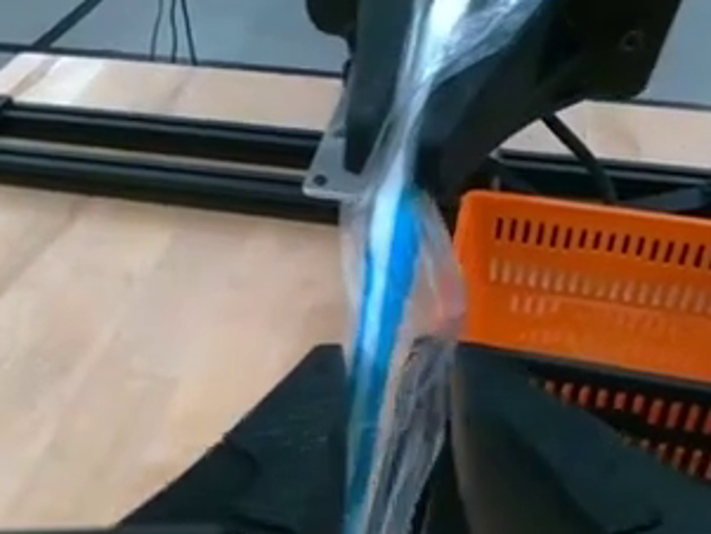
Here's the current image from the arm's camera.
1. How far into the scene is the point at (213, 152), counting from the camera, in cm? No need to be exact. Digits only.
50
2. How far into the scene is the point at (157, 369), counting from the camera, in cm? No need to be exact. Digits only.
38
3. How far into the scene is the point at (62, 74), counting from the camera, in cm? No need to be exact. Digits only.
60
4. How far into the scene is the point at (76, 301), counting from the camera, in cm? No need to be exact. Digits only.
41
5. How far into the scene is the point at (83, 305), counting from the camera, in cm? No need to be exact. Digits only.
41
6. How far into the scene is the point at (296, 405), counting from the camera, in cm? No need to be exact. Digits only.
8
